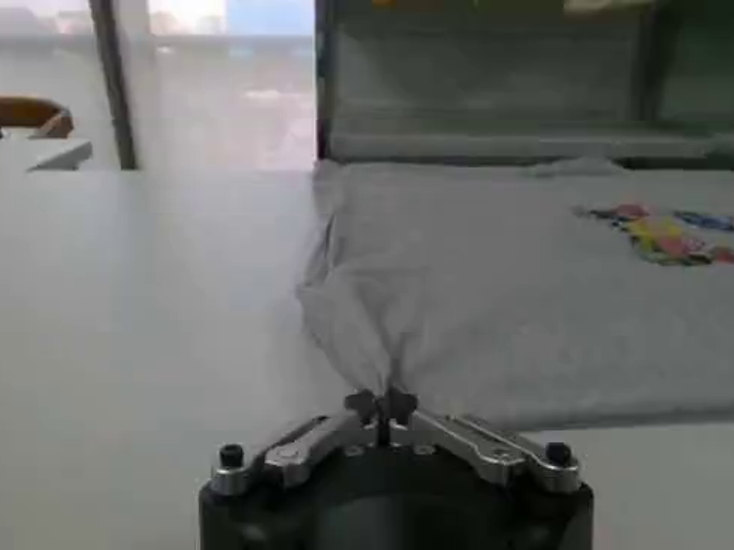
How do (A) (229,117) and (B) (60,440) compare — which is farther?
(A) (229,117)

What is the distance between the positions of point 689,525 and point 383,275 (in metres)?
0.214

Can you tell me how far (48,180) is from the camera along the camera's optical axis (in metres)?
0.550

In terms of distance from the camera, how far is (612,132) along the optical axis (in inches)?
49.36

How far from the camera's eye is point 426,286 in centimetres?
33.2

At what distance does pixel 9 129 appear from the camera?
1.572 metres

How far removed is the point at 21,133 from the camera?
158.9cm

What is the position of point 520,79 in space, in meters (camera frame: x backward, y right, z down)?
(-1.457, 0.448, -0.568)

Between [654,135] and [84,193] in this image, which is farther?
[654,135]

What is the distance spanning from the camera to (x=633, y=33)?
1420mm

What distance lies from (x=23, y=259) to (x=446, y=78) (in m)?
1.313

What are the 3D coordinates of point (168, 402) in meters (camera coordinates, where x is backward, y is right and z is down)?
(-0.223, -0.092, 0.059)

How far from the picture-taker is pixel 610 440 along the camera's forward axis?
210 mm

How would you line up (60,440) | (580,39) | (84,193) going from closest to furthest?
(60,440) → (84,193) → (580,39)

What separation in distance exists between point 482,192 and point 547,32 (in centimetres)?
112.8

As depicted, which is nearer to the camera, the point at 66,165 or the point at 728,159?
the point at 66,165

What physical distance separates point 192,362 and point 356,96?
1.325 meters

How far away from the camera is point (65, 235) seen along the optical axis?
15.76 inches

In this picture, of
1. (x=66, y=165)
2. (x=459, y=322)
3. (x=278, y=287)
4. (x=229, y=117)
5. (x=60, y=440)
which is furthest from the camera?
(x=229, y=117)

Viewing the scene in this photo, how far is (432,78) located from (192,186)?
3.575ft

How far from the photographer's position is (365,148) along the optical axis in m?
1.112

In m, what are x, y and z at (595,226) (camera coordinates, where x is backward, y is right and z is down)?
(-0.450, 0.205, -0.043)

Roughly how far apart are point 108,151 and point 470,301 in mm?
1776
